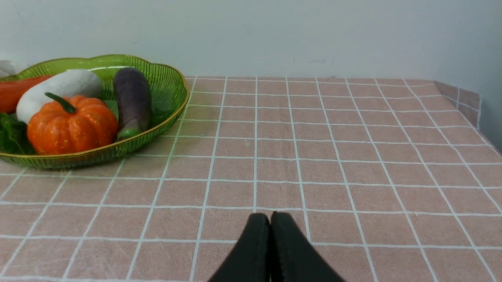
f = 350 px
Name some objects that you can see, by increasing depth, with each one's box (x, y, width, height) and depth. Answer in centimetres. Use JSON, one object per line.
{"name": "orange pumpkin", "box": [27, 93, 91, 62], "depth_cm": 34.6}
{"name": "green leafy vegetable", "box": [0, 113, 36, 42], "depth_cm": 36.6}
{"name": "orange carrot", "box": [0, 76, 53, 38], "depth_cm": 40.9}
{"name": "purple eggplant", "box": [113, 67, 39, 74], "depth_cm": 42.6}
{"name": "white vegetable", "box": [16, 69, 86, 55], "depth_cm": 42.7}
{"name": "green basket", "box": [0, 54, 190, 115], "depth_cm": 48.6}

